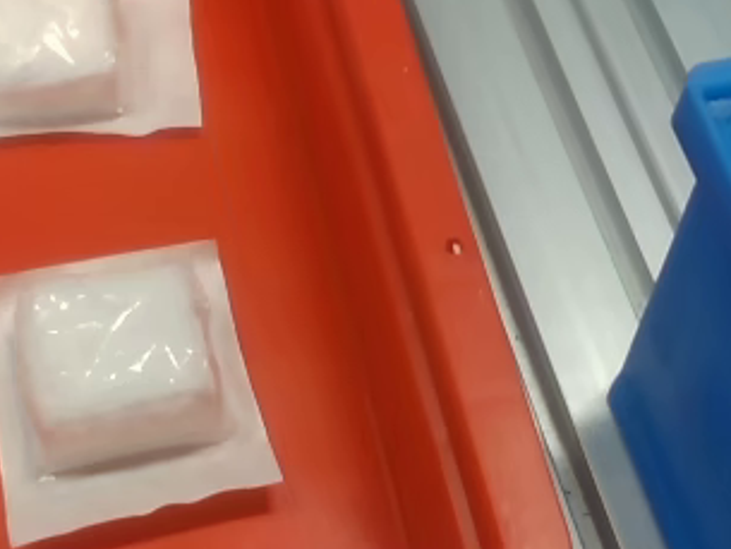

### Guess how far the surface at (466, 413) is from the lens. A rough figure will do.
Approximately 325 mm.

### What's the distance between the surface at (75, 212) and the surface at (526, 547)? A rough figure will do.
Approximately 197 mm.

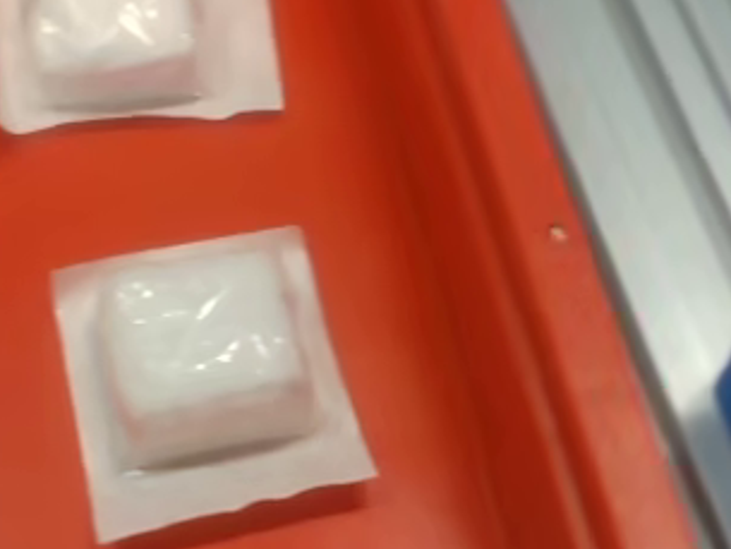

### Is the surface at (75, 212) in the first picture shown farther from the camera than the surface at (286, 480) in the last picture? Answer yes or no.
Yes.

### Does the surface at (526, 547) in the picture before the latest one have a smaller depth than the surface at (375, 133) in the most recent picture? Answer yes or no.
Yes.

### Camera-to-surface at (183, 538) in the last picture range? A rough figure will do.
Approximately 371 mm.

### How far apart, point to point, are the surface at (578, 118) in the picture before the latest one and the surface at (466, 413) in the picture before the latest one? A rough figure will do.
Approximately 178 mm.

